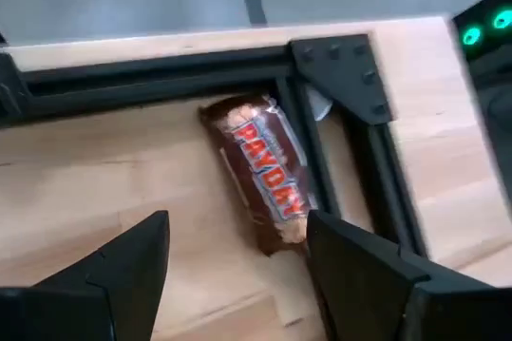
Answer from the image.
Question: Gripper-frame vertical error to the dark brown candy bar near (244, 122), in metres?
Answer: 0.021 up

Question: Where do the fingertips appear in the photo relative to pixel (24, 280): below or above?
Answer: above

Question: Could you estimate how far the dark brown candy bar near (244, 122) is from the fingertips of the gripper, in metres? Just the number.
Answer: 0.074

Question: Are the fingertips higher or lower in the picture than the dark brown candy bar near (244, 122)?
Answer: lower

